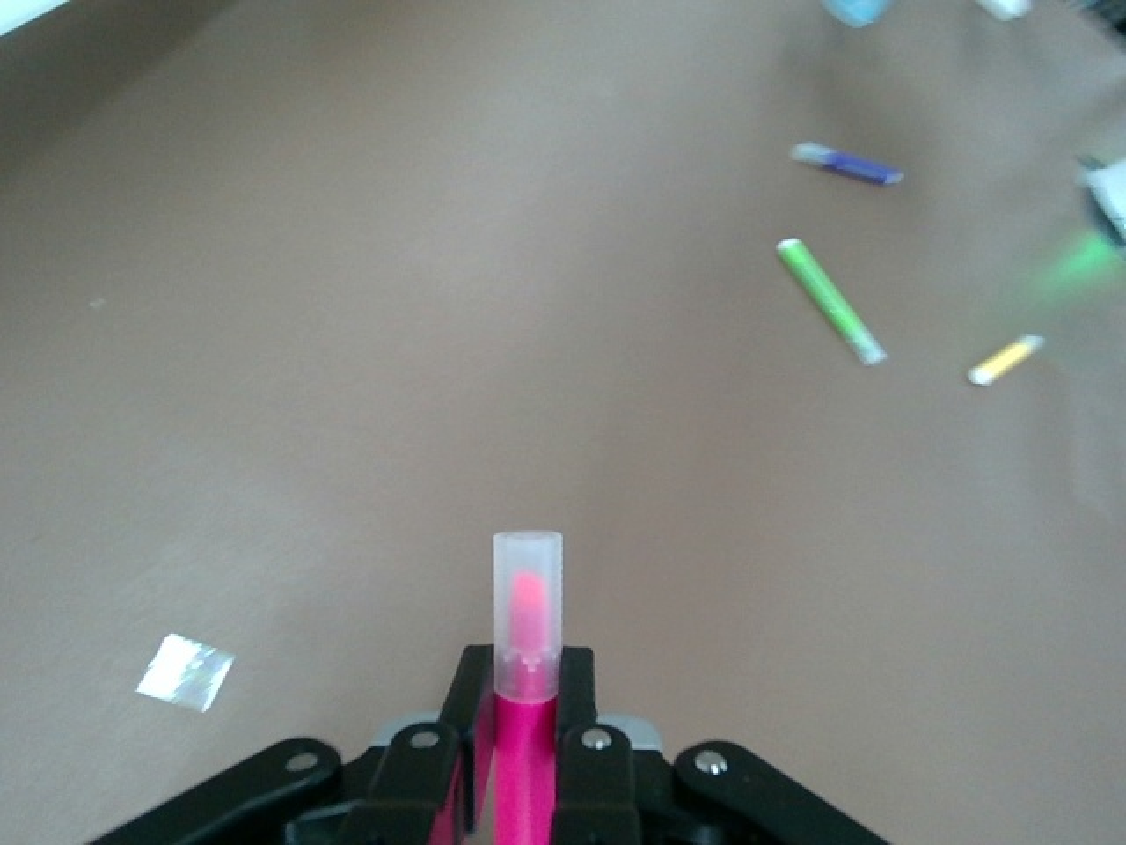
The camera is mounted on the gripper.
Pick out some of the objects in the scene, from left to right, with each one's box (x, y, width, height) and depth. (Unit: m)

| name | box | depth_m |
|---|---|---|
| green marker | [776, 238, 111, 128] | 0.597 |
| blue marker | [790, 143, 113, 42] | 0.684 |
| yellow marker | [968, 334, 75, 52] | 0.649 |

